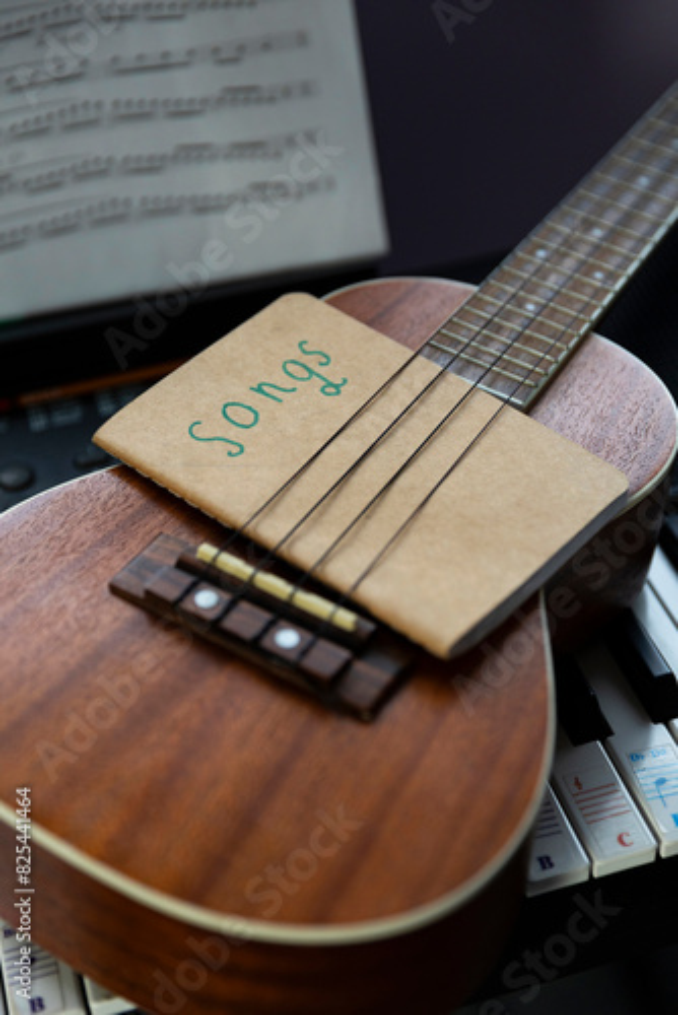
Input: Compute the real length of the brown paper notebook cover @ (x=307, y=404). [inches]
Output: 5.7
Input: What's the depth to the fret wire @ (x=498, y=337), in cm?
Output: 59.5
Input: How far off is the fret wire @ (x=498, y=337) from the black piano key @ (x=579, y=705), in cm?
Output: 13.3
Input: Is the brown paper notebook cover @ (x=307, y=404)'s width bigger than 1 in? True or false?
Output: true
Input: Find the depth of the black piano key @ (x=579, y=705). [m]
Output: 0.555
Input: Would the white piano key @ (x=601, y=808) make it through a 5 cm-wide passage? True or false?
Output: true
